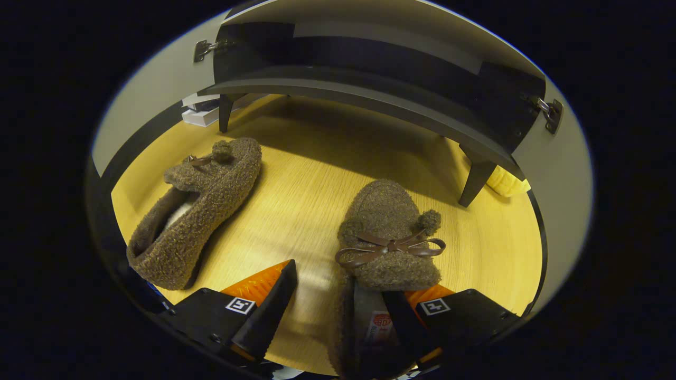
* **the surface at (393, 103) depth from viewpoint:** 13 cm
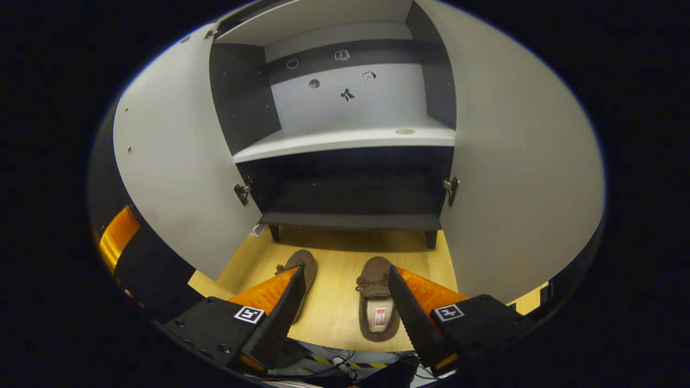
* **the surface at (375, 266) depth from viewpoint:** 34 cm
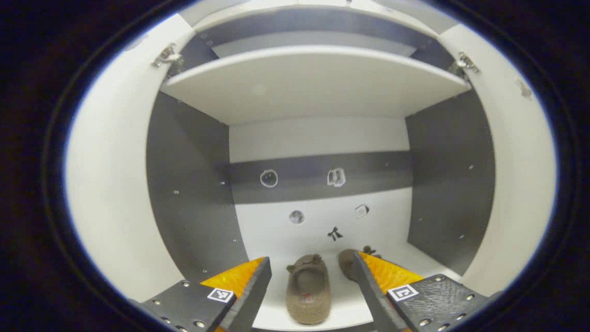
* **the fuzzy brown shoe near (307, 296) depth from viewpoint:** 19 cm
